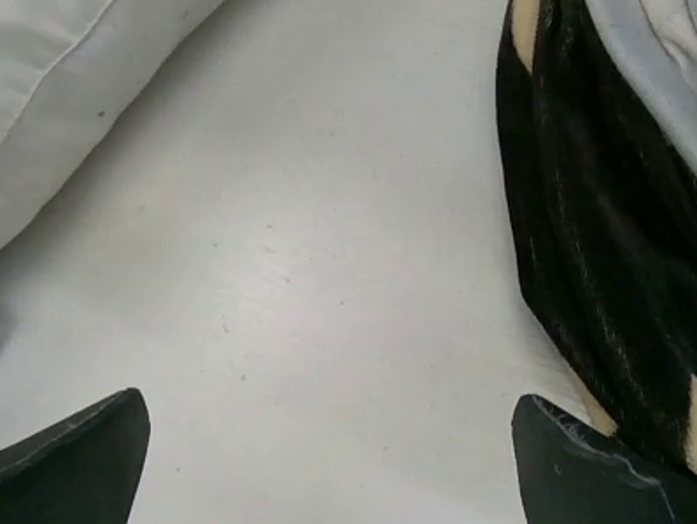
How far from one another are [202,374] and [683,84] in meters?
0.30

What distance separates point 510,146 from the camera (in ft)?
1.22

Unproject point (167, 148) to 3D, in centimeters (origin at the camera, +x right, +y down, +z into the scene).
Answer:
(-12.4, -7.7, 48.0)

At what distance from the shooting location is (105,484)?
124 mm

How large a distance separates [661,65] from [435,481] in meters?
0.23

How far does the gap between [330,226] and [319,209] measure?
0.047 feet

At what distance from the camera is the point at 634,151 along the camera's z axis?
32.6cm

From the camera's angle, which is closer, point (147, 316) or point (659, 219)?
point (659, 219)

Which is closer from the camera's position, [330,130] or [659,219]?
[659,219]

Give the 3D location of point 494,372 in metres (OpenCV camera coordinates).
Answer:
(0.076, 0.057, 0.350)

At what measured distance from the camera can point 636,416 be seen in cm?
28.3

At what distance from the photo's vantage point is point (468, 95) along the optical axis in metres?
0.41

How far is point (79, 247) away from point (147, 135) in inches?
3.58

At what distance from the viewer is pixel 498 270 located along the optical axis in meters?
0.37

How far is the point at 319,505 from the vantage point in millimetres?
355

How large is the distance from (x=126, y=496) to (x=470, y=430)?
238 millimetres

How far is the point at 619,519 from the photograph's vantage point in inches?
3.50

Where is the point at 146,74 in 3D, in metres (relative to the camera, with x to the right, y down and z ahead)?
(-0.131, -0.120, 0.457)

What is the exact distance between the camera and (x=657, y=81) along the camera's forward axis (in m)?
0.32

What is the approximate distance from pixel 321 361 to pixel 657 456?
0.18 meters
